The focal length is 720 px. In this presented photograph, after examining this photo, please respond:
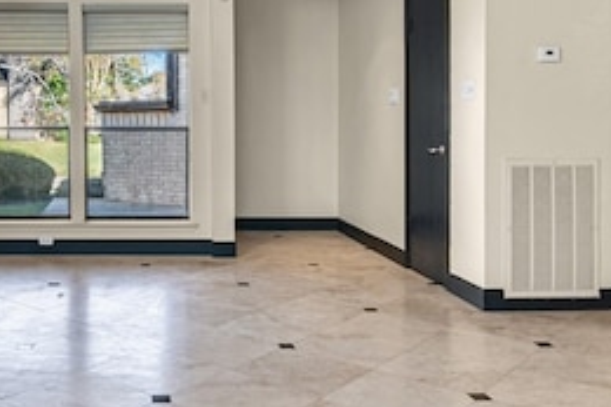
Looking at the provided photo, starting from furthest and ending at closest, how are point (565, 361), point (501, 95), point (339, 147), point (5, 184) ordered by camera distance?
point (339, 147)
point (5, 184)
point (501, 95)
point (565, 361)

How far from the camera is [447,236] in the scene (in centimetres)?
585

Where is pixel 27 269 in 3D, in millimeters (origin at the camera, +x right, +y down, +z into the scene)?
(-2377, 578, 5937)

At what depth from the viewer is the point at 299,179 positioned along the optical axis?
322 inches

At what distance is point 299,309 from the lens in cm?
511

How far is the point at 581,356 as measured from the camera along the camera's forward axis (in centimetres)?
450

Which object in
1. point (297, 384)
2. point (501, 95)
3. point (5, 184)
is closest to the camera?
point (297, 384)

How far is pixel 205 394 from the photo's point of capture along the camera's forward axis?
351cm

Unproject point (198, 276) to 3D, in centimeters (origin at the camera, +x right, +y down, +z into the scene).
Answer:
(-90, 59, 597)

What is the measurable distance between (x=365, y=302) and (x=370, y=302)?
0.03 m

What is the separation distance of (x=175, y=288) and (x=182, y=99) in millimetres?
1990

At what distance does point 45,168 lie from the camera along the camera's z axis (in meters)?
6.52

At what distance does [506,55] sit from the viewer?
5169mm

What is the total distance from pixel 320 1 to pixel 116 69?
2.56 m

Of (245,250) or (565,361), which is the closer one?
(565,361)

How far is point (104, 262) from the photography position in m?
6.36

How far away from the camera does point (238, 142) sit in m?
7.92

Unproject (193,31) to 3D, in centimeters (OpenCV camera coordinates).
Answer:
(-103, -158, 652)

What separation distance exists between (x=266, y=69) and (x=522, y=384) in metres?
4.78

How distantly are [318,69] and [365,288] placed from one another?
3.09 metres

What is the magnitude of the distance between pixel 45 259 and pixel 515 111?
4038mm

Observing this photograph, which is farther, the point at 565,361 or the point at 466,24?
the point at 466,24

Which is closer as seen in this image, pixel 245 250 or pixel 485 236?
pixel 485 236
